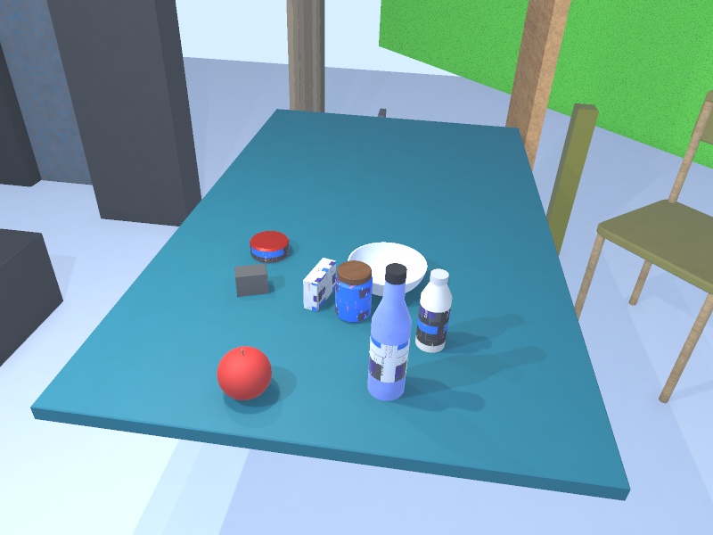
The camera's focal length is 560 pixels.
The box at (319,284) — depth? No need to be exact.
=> ~104 cm
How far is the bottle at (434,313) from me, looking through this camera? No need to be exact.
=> ~93 cm
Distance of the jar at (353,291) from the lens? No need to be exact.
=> ~99 cm
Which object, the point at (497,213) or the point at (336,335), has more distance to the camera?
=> the point at (497,213)
